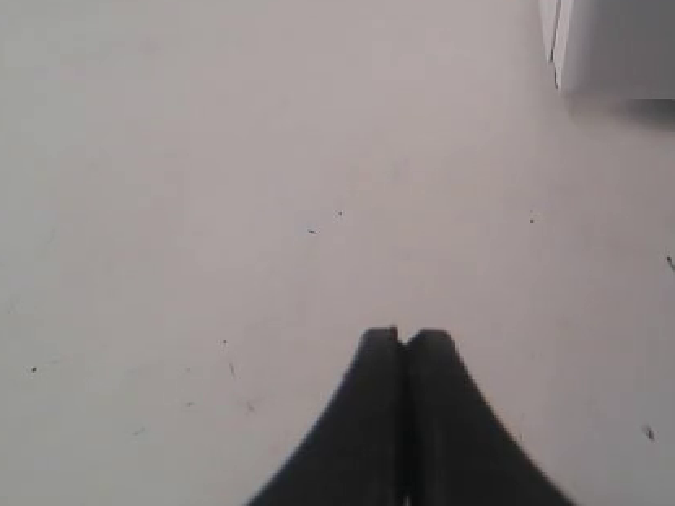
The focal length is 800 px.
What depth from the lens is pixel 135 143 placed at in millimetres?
366

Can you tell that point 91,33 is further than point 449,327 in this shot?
Yes

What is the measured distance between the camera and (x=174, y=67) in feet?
1.335

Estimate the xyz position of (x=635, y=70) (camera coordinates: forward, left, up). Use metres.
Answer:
(0.318, -0.123, 0.075)

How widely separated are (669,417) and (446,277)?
0.089 metres

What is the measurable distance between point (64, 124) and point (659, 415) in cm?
28.3

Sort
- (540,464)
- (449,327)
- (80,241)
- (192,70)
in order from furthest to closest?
1. (192,70)
2. (80,241)
3. (449,327)
4. (540,464)

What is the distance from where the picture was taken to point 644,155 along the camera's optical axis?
1.100 feet

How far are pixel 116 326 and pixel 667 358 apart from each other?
189 millimetres

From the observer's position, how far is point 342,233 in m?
0.316

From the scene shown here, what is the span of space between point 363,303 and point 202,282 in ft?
0.200

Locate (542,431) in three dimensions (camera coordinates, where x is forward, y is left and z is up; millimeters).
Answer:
(250, -63, -55)

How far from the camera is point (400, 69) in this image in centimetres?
39.2

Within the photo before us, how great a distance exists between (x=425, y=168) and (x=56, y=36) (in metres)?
0.225

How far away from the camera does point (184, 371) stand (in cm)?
27.6

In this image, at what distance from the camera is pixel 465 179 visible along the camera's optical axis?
0.333 m

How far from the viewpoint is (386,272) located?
30.1 centimetres

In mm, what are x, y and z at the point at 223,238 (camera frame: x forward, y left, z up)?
(320, 45, 6)

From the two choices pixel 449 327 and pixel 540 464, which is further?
pixel 449 327

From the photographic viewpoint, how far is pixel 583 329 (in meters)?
0.276

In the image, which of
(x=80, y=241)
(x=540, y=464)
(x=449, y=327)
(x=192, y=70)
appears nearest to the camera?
(x=540, y=464)

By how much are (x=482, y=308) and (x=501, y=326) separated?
0.010 metres
